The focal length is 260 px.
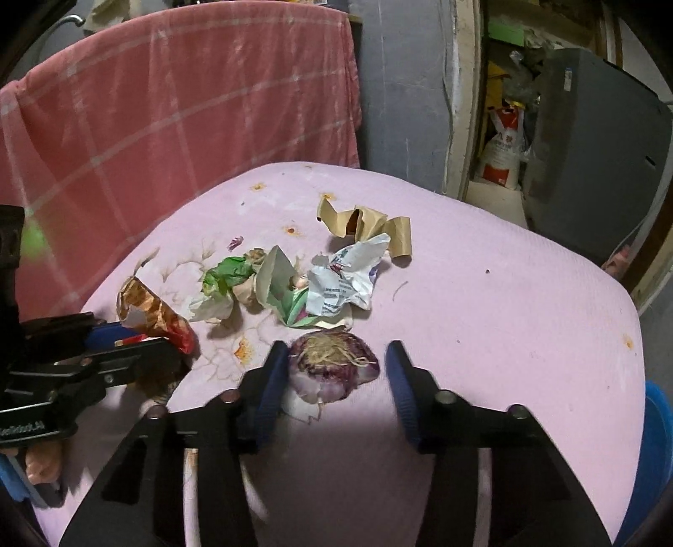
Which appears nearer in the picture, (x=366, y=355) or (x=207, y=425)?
(x=207, y=425)

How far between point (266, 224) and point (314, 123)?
302 millimetres

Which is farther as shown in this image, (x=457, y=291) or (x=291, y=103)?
(x=291, y=103)

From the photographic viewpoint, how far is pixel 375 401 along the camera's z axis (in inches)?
4.04

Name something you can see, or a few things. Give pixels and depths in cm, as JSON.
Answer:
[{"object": "onion scrap", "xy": [332, 366], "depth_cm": 10.4}]

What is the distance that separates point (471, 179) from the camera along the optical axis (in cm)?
121.4

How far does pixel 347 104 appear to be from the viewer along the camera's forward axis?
0.428m

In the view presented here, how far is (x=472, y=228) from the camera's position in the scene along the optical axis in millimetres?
180

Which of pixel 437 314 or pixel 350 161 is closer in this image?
pixel 437 314

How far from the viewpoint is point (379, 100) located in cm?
49.1

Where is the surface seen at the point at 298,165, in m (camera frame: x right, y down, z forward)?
(-0.039, -0.124, 0.258)

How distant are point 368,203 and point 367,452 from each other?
0.587 feet

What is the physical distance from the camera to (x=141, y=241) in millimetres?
236

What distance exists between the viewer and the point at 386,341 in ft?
0.412

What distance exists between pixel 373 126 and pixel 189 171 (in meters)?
0.471

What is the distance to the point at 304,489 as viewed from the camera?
0.074 meters

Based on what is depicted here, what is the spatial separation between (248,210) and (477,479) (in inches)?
8.83

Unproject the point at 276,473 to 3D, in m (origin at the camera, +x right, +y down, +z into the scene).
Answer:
(-0.022, 0.076, 0.078)
